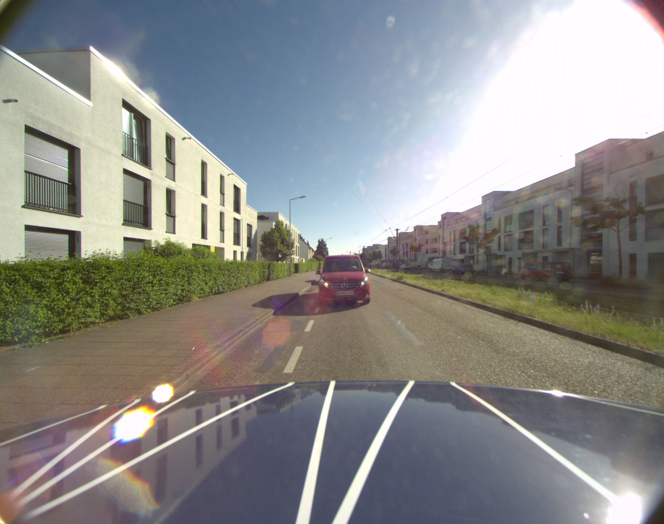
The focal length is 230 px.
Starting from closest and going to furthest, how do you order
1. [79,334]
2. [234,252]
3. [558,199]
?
1. [79,334]
2. [234,252]
3. [558,199]

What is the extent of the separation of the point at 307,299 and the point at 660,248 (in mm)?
28206

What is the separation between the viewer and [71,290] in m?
4.66

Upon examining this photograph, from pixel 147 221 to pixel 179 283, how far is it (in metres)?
5.55

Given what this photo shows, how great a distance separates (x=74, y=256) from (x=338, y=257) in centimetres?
936

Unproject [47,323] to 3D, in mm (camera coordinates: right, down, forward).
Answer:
(-5386, 1106, 4390)

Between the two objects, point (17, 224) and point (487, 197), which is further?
point (487, 197)

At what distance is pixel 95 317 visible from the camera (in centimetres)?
527

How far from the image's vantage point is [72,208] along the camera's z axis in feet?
25.9

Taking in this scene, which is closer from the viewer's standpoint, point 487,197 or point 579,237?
point 579,237

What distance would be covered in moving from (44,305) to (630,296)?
64.1ft

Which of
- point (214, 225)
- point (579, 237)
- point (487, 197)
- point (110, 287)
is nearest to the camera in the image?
point (110, 287)

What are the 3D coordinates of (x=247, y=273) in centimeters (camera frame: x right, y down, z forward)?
(-492, 51, 1333)

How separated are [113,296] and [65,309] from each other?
947 millimetres

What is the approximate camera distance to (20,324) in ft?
13.0

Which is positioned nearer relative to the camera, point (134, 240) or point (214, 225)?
point (134, 240)

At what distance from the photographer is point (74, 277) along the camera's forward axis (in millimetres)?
4730

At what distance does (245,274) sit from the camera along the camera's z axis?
13.1 meters

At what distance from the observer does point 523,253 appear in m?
27.8

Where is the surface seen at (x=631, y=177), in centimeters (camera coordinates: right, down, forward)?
(2582, -753, 2021)

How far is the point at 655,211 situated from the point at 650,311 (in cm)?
2160

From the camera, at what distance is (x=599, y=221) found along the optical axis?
1678 centimetres

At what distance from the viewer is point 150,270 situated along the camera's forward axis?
648 cm
